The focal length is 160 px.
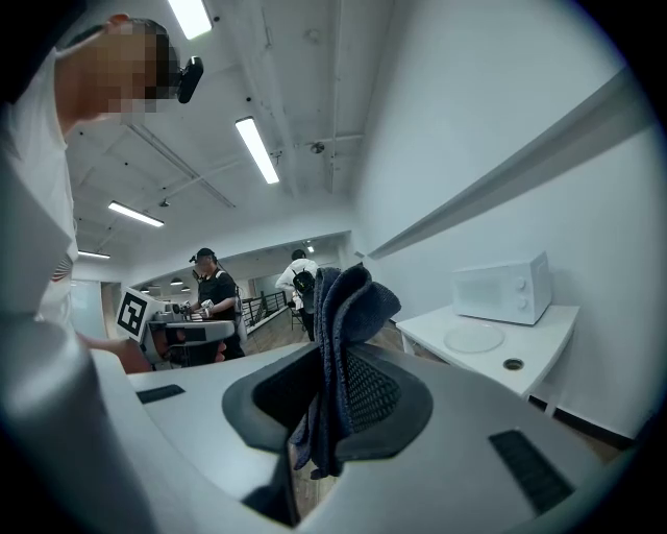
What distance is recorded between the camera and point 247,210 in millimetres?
3431

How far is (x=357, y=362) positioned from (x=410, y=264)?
2.160 meters

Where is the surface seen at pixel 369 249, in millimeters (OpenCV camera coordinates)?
(743, -277, 3073)

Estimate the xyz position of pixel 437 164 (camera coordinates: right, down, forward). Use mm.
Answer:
(777, -736, 924)

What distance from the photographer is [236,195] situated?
10.249 feet

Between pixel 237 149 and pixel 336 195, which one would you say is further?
pixel 336 195

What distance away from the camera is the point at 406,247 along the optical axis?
1969 mm

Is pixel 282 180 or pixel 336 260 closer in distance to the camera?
pixel 282 180

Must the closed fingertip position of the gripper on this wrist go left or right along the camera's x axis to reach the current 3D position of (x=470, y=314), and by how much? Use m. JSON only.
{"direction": "right", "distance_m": 0.734}

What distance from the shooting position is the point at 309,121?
1752 millimetres

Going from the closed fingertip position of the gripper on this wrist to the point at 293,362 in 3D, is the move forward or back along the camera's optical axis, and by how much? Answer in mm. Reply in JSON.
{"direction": "back", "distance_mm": 33}

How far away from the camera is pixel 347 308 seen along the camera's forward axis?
0.099 metres

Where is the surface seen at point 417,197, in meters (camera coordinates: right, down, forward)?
(0.784, -0.607, 1.284)

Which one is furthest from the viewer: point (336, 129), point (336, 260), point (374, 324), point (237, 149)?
point (336, 260)

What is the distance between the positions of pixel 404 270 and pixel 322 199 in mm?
2490

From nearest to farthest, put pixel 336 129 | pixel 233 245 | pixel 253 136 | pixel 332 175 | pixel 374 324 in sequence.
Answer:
pixel 374 324
pixel 253 136
pixel 336 129
pixel 332 175
pixel 233 245

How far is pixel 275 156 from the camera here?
2146mm

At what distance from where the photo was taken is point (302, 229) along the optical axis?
11.339ft

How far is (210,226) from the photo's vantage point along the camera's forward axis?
333.7 centimetres

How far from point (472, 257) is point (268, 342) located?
12.833 feet

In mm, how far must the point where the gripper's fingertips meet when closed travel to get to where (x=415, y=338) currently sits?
808

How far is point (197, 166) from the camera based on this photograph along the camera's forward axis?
6.551ft

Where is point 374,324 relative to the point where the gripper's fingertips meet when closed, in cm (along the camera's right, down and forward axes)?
(3.8, -0.8, 0.3)

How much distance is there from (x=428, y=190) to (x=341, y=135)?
1.681m

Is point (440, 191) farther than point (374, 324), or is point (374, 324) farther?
point (440, 191)

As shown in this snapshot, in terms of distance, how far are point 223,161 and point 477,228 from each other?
3535 mm

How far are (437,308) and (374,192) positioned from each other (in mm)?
1770
